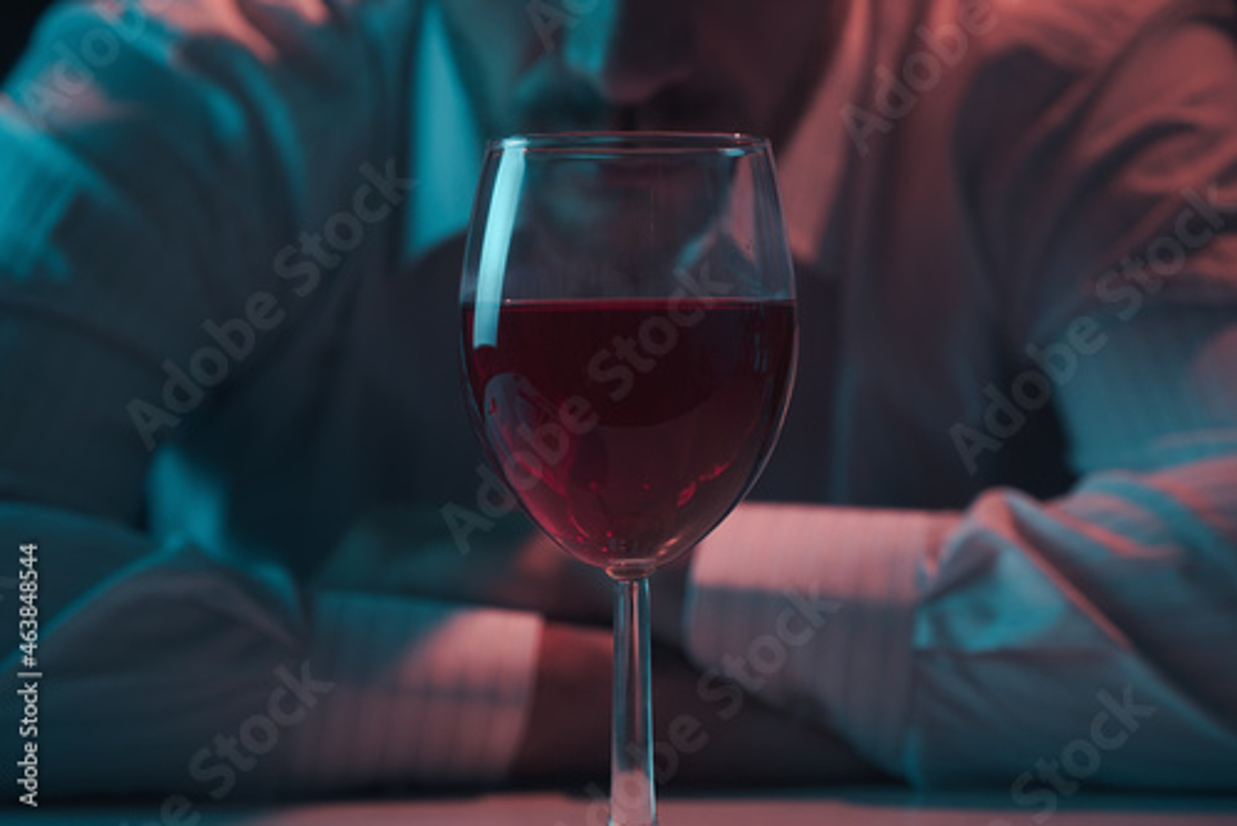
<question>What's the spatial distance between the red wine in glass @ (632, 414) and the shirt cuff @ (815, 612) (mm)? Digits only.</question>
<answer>203</answer>
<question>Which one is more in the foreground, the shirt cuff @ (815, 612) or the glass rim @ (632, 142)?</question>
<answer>glass rim</answer>
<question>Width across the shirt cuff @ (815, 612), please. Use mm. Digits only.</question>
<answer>73</answer>
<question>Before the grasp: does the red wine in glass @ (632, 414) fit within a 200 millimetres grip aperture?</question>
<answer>Yes.</answer>
